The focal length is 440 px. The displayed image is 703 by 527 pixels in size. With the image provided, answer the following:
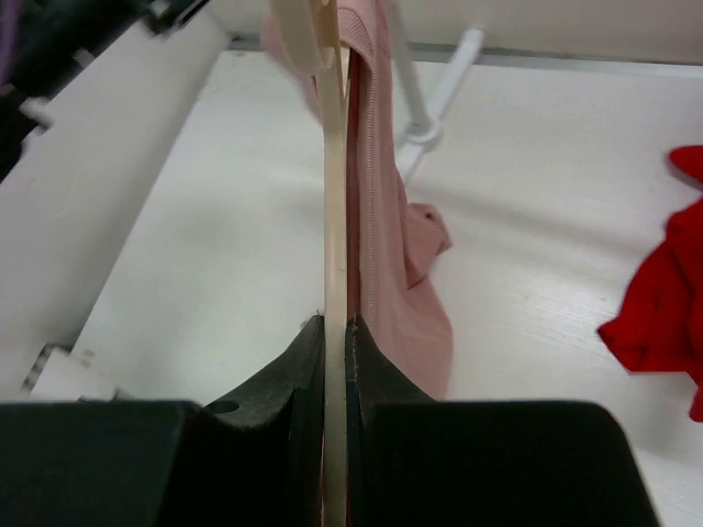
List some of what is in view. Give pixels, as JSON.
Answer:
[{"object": "hanger", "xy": [332, 165]}, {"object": "t-shirt", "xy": [395, 253]}]

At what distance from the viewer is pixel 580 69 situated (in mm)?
635

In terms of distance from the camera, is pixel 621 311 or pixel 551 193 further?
pixel 551 193

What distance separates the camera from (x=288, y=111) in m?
0.800

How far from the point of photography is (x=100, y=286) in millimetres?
886

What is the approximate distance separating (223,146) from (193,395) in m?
0.458

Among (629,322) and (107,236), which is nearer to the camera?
(629,322)

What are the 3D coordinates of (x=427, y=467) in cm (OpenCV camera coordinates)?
(0.5, 1.4, 3.0)

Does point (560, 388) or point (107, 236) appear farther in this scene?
point (107, 236)

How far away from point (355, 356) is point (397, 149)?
60.5 cm

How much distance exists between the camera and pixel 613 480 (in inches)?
1.22

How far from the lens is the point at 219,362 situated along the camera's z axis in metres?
0.682

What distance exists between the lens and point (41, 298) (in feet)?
2.606

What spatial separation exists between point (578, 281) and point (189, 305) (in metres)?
0.597

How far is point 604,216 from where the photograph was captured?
55.2 centimetres

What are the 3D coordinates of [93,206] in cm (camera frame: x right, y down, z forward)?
(-49.7, -11.4, 82.2)

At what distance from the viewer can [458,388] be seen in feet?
1.799
